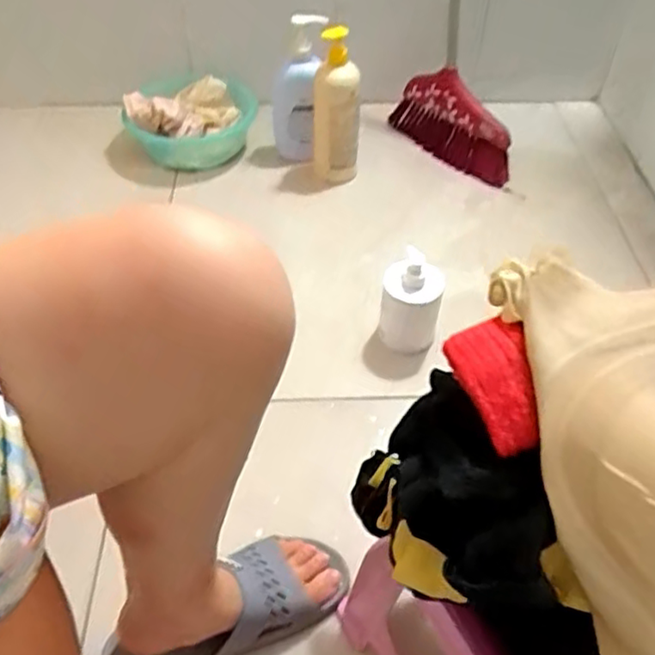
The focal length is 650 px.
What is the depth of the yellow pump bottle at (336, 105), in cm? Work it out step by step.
Edges: (336, 24), (336, 184)
Real span ≈ 28.2 cm
Apparent span = 184 − 24 = 160 px
Distance = focal length × real span ÷ apparent span = 650 × 28.2 ÷ 160 = 114.6 cm
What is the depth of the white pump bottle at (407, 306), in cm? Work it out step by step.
Edges: (415, 248), (393, 351)
Real span ≈ 14.9 cm
Apparent span = √((415 − 393)² + (351 − 248)²) = 105 px
Distance = focal length × real span ÷ apparent span = 650 × 14.9 ÷ 105 = 92.2 cm
